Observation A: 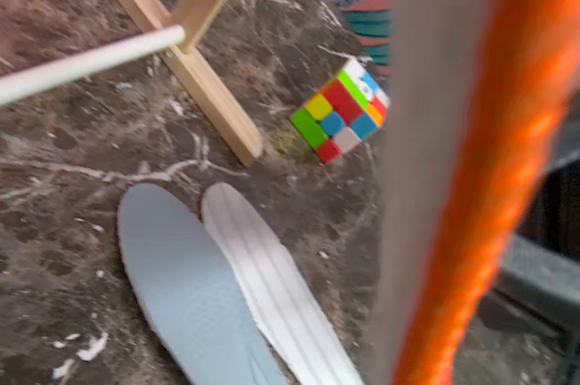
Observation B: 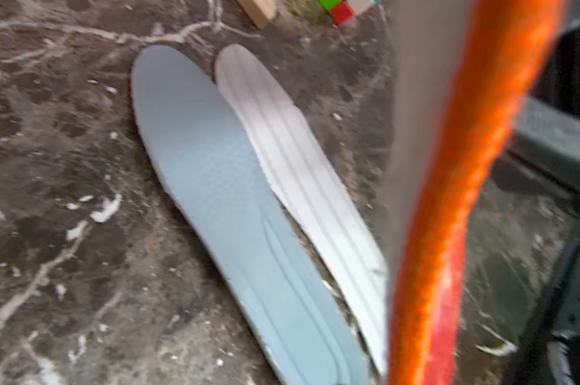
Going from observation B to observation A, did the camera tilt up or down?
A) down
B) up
B) up
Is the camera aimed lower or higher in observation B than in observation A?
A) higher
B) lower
B) lower
